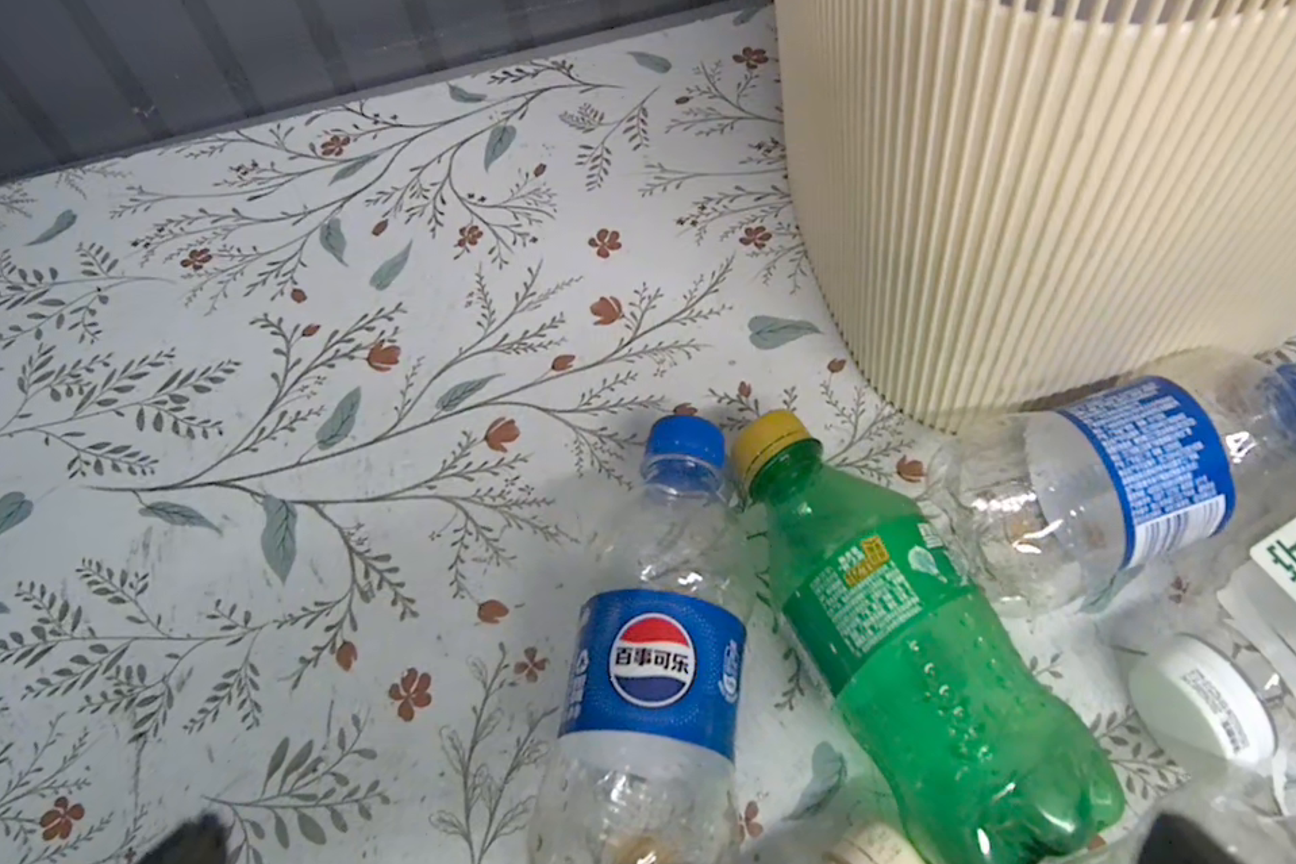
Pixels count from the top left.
Once the image is turned upside down by a half-turn rotation, is the green bottle at pixel (995, 765) on the left or right of the Pepsi bottle at pixel (635, 838)? left
Splitting the image down the middle, would the left piece hold less or more of the green bottle at pixel (995, 765) than the right piece? less
